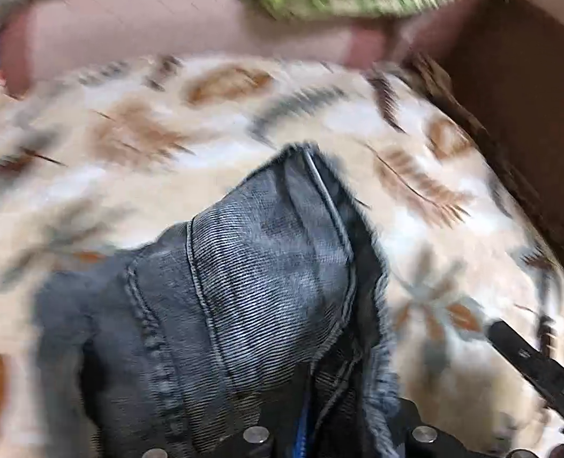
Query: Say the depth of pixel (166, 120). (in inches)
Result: 15.8 inches
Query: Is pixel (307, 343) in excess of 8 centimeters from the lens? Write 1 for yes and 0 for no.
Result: 1
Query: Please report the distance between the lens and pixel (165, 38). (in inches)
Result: 19.4 inches
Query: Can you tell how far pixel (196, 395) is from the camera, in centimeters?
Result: 12.7 centimeters
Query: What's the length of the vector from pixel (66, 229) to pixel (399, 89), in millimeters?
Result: 629 millimeters
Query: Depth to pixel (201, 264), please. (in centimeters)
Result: 14.9 centimeters
